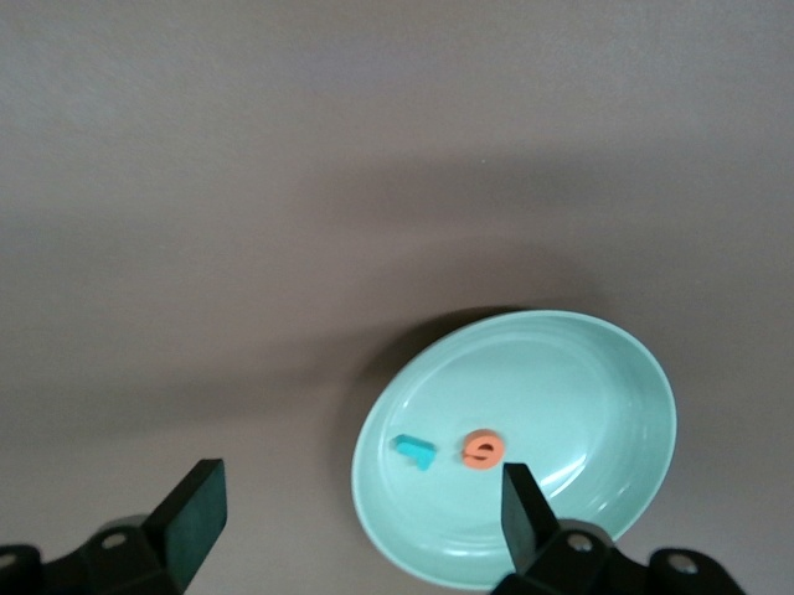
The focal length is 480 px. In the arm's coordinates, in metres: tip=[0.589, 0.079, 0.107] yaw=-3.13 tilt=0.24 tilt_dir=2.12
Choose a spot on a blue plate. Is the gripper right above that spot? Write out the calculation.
Blue plate: pixel (572, 391)
Spot straight below the gripper: (353, 344)
Offset right in the image ≈ 0.133 m
Offset up in the image ≈ -0.039 m
Image right, in the arm's axes = (cos(yaw), sin(yaw)) = (cos(-3.13), sin(-3.13)) = (-1.000, -0.012)
Image up, in the arm's axes = (-sin(yaw), cos(yaw)) = (0.012, -1.000)
Move = offset right * image right + offset up * image up = 0.133 * (-1.000, -0.012) + (-0.039) * (0.012, -1.000) = (-0.133, 0.037) m
New position = tip + move = (0.589, 0.079) + (-0.133, 0.037) = (0.456, 0.116) m
Distance to move = sqrt((-0.133)^2 + 0.037^2) = 0.138 m
Lined up (within 0.02 m)? 0.138 >= 0.02, so no
